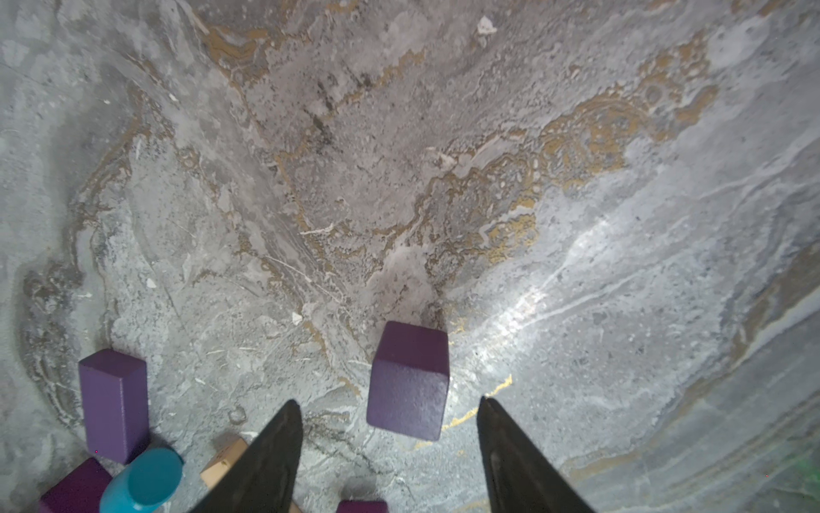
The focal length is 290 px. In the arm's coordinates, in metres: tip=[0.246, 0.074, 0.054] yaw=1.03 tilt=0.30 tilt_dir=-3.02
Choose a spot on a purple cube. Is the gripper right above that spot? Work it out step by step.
Purple cube: at (407, 377)
Spot straight below the gripper: (402, 386)
Gap right in the image ≈ 0.002 m
Gap up in the image ≈ 0.003 m
Image right, in the arm's axes = (cos(yaw), sin(yaw)) = (cos(1.03), sin(1.03)) = (0.515, 0.857)
Image up, in the arm's axes = (-sin(yaw), cos(yaw)) = (-0.857, 0.515)
Move = gap right × image right + gap up × image up = 0.002 × (0.515, 0.857) + 0.003 × (-0.857, 0.515) = (-0.002, 0.003) m
Target = tip + move = (0.246, 0.074) + (-0.002, 0.003) = (0.244, 0.077) m
Length of the move = √((-0.002)² + 0.003²) = 0.004 m
Lined up (within 0.02 m)? 0.004 < 0.02, so yes
